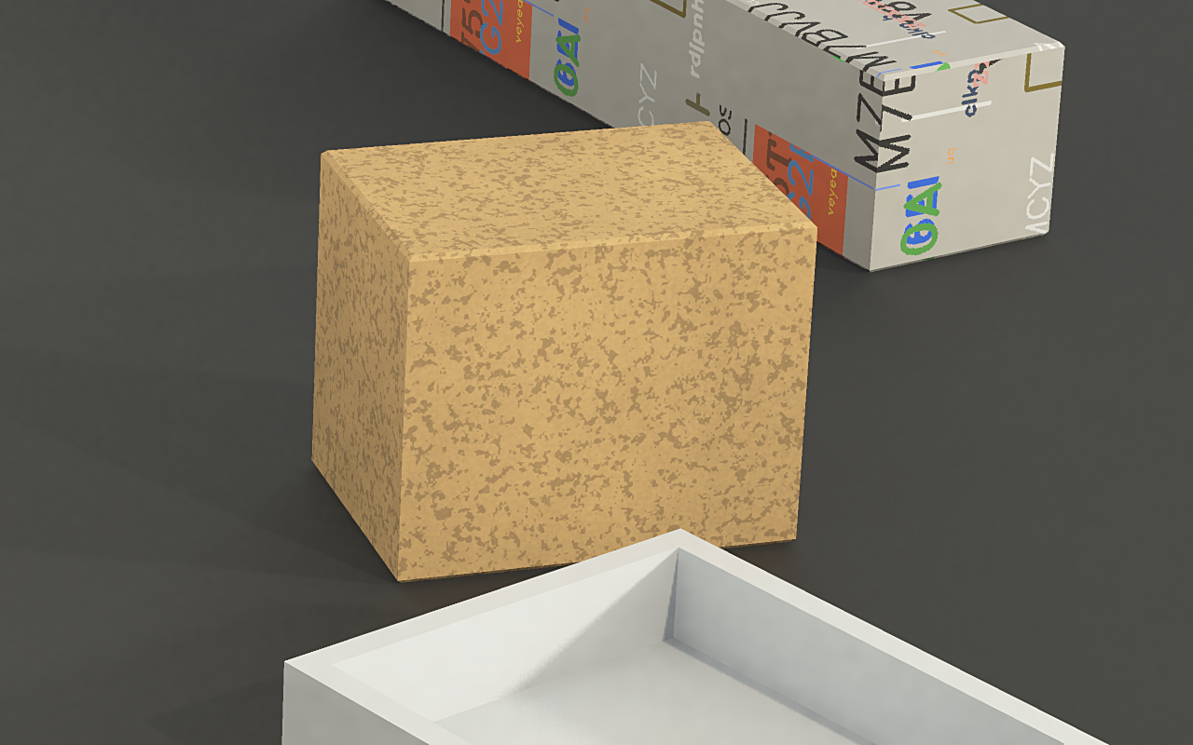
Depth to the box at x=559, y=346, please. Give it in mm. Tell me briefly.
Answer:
Depth: 820 millimeters.
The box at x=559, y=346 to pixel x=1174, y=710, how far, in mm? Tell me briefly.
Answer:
About 110 millimeters apart.
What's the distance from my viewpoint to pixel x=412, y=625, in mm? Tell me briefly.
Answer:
772 millimeters, roughly.
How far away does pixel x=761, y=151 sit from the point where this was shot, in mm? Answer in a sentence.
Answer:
It's roughly 978 millimeters from the lens.
